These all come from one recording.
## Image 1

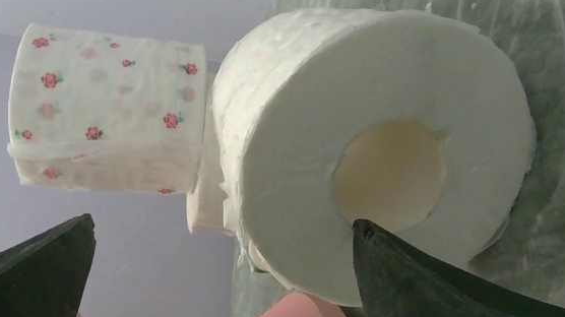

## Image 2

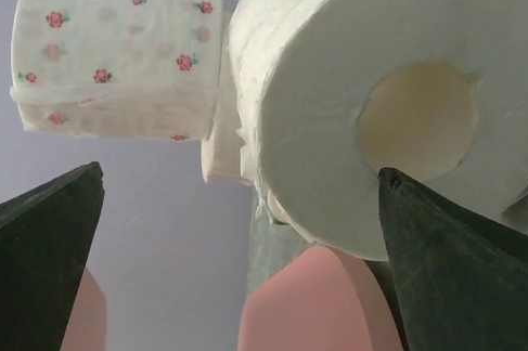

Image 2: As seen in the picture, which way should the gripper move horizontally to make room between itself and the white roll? right
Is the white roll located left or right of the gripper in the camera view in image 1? left
